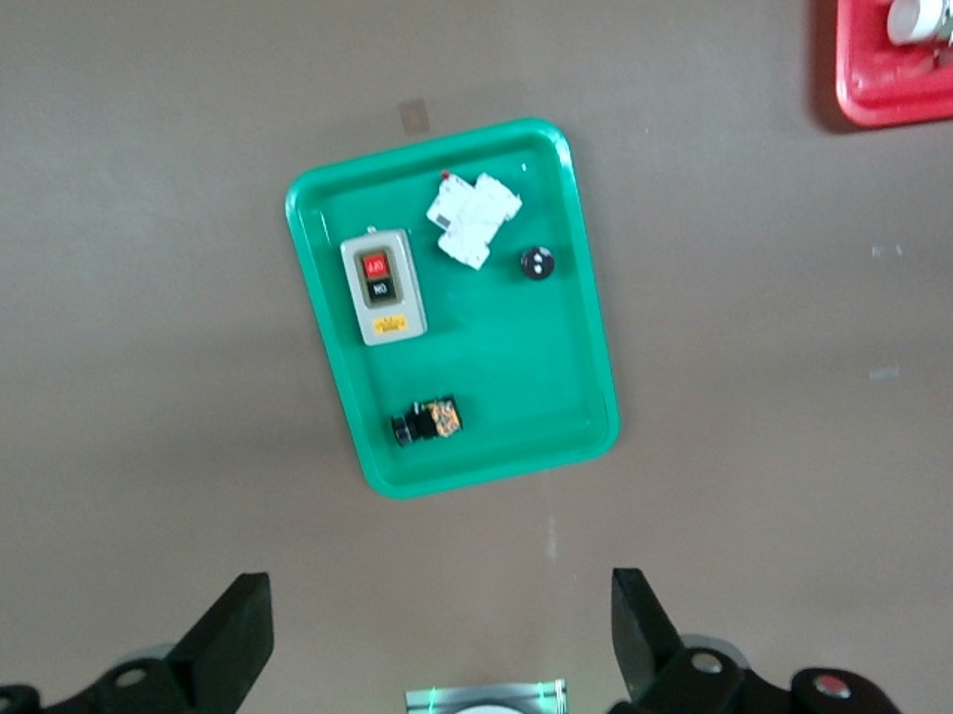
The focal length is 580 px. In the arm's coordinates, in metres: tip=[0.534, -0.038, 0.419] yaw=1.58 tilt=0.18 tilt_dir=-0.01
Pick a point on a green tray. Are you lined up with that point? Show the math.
Green tray: pixel (579, 342)
Where the gripper would land: (471, 311)
Error right in the picture ≈ 0.108 m
Error up in the picture ≈ -0.033 m
Picture right, in the arm's axes = (cos(yaw), sin(yaw)) = (cos(1.58), sin(1.58)) = (-0.009, 1.000)
Picture up, in the arm's axes = (-sin(yaw), cos(yaw)) = (-1.000, -0.009)
Move = error right · picture right + error up · picture up = 0.108 · (-0.009, 1.000) + (-0.033) · (-1.000, -0.009) = (0.032, 0.108) m
New position = tip + move = (0.534, -0.038) + (0.032, 0.108) = (0.566, 0.070) m
Length of the move = √(0.032² + 0.108²) = 0.113 m
Lined up (within 0.02 m)? 0.113 ≥ 0.02, so no
